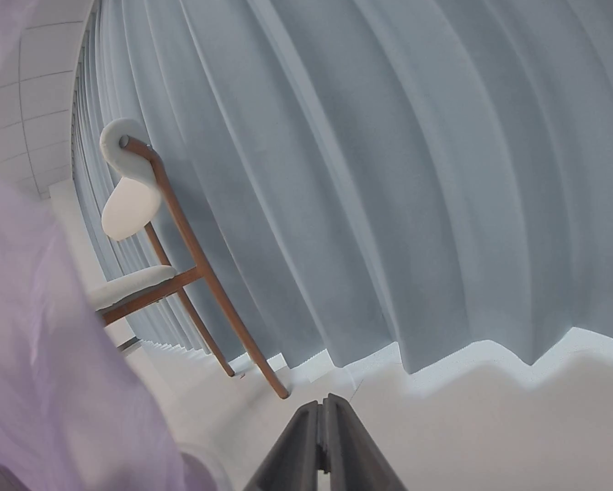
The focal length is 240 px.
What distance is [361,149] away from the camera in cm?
34.8

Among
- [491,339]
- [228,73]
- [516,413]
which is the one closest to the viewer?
[516,413]

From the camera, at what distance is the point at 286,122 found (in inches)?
18.18

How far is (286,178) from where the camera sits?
468 mm

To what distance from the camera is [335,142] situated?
342 millimetres

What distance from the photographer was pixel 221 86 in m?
0.458

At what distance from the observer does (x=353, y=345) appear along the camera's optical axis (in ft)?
1.627

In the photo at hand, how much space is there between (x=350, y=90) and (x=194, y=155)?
1.357ft

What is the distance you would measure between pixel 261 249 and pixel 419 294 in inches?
15.13

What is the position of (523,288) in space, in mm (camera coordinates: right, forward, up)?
(299, 245, -49)

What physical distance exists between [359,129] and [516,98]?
0.226 metres

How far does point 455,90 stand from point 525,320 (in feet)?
1.109

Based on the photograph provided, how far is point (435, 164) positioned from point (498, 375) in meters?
0.383

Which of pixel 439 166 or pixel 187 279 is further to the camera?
pixel 187 279

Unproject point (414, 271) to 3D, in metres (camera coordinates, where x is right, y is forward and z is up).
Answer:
(0.177, 0.363, -0.039)

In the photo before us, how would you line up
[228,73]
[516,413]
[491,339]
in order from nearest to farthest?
[516,413] < [491,339] < [228,73]

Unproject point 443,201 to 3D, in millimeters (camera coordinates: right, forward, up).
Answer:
(218, 345, 76)

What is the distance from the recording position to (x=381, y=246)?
35.4 cm

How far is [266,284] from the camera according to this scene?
1.952 feet

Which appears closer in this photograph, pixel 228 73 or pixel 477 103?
pixel 477 103

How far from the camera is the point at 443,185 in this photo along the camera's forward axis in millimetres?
338

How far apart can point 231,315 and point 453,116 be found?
0.559 metres

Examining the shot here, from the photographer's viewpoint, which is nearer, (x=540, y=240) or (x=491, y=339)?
(x=540, y=240)
